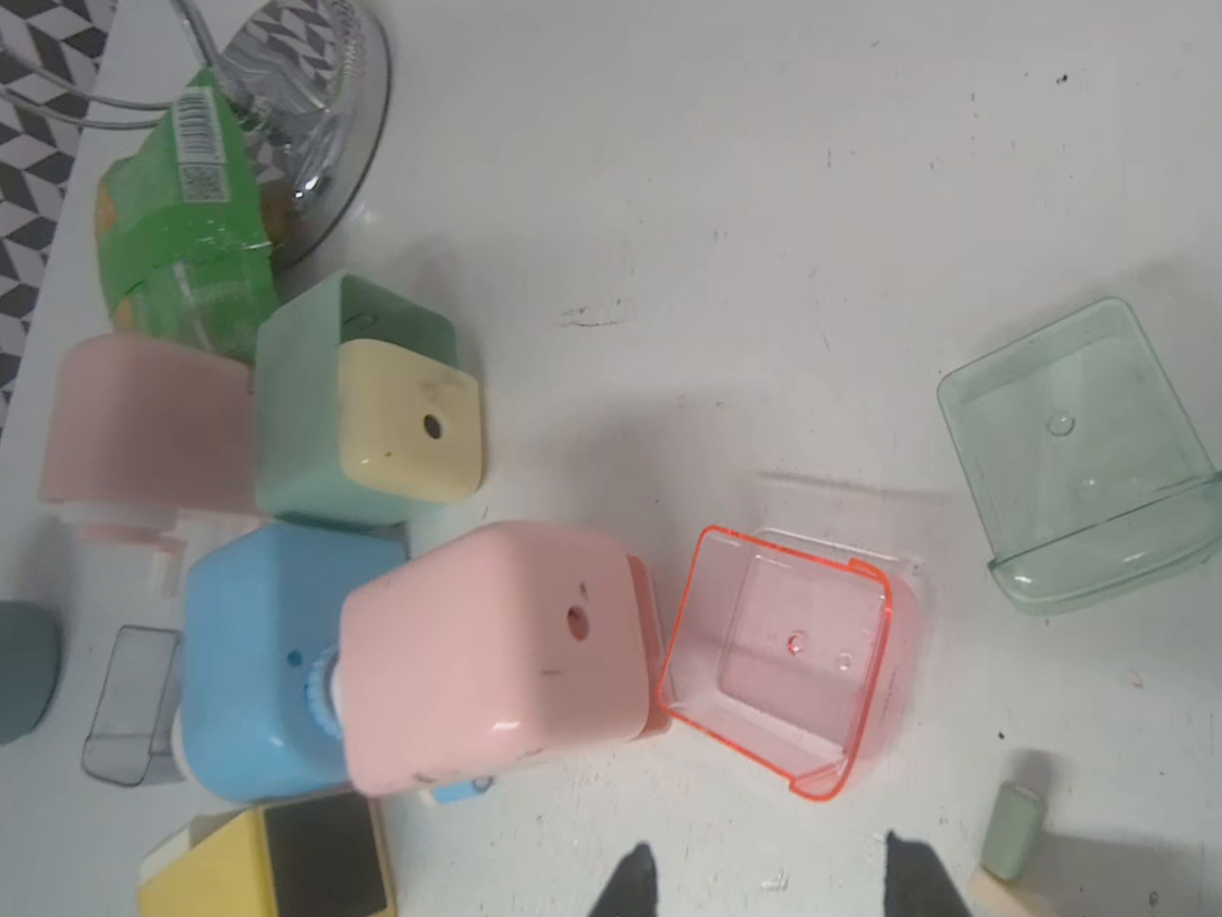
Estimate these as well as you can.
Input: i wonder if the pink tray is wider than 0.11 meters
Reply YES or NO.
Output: NO.
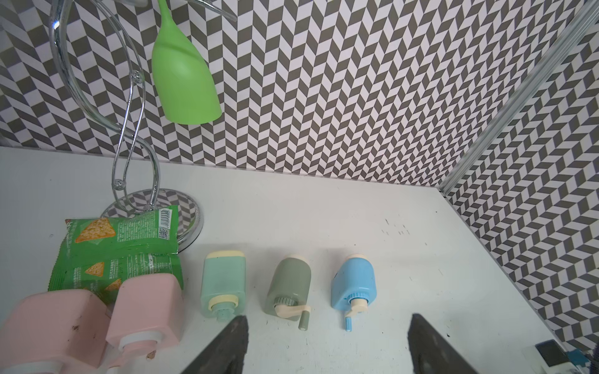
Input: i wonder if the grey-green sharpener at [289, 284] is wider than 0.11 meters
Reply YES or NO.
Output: NO.
